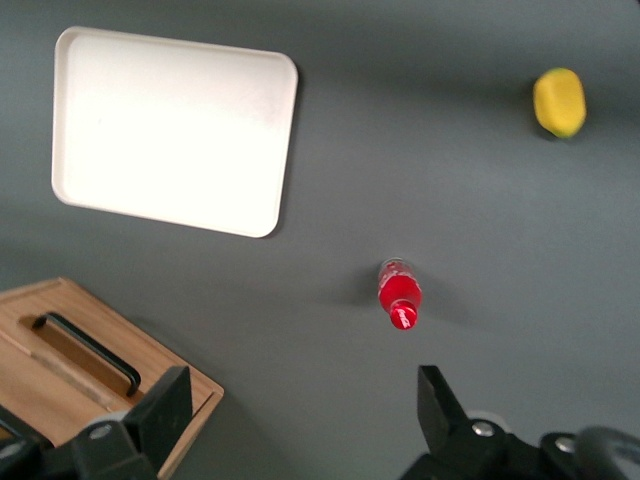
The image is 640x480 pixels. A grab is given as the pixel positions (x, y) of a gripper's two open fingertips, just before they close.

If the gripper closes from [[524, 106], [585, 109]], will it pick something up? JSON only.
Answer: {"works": true}

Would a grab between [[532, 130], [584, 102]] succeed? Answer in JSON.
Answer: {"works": true}

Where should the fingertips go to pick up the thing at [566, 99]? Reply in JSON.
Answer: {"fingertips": [[518, 105], [586, 87]]}

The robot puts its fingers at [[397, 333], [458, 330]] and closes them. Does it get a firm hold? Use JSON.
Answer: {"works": false, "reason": "slips"}

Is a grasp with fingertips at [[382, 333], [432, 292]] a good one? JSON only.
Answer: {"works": true}

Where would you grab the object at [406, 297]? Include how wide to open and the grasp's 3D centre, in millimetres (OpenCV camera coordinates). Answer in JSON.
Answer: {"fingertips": [[377, 307], [426, 298]], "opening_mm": 55, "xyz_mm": [85, 70, 429]}

